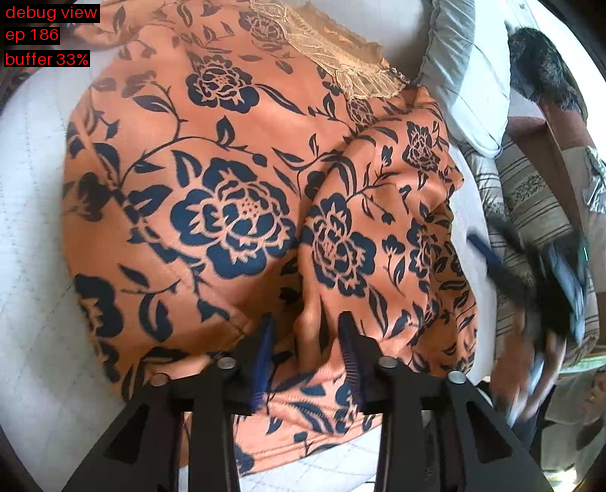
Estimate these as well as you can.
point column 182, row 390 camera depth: 2.5 in
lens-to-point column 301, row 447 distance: 6.7 in
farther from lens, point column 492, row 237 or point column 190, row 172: point column 492, row 237
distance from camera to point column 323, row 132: 8.7 in
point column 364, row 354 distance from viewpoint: 3.5 in
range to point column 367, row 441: 8.8 in
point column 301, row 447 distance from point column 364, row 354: 6.8 in
